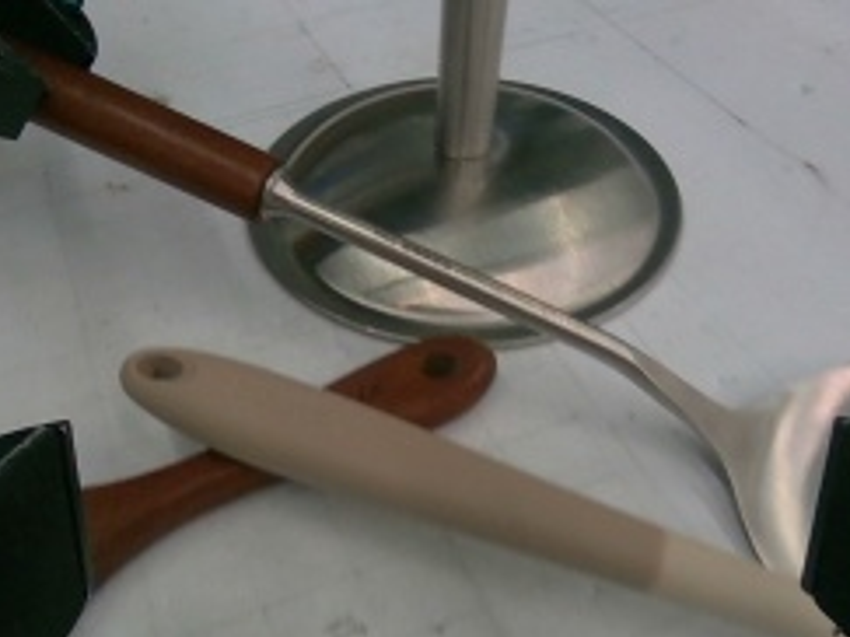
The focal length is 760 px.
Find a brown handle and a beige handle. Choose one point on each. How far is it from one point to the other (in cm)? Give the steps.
Brown handle: at (99, 113), depth ≈ 18.8 cm
Beige handle: at (285, 428), depth ≈ 16.9 cm
Offset in the image plane ≈ 9.1 cm
Depth offset = 18.8 − 16.9 = 1.9 cm
Distance = √(offset in the image plane² + depth offset²) = √(9.1² + 1.9²) = 9.3 cm
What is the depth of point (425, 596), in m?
0.174
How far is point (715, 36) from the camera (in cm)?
32.8
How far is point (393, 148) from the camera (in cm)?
27.9
